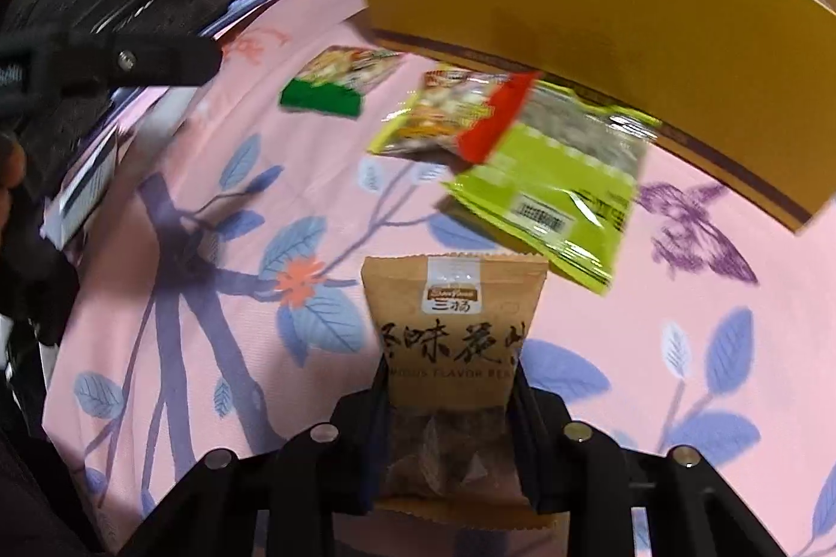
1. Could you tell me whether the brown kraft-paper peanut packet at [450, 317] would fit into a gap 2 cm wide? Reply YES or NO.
NO
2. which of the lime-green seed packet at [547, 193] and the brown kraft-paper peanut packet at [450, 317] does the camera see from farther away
lime-green seed packet
